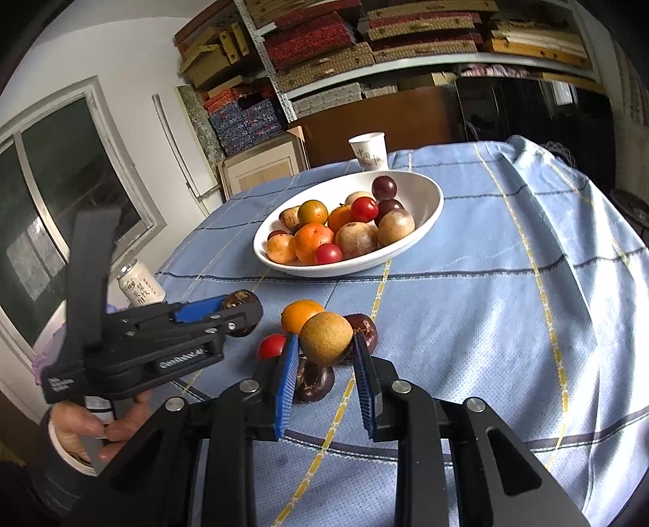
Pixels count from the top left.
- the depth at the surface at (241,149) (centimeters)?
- ~150.7 cm.
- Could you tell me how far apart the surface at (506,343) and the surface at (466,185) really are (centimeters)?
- ~29.2 cm.
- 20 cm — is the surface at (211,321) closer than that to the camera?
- Yes.
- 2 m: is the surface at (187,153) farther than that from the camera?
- No.
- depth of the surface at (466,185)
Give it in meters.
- ~0.341 m.
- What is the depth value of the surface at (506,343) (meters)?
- ~0.147 m.
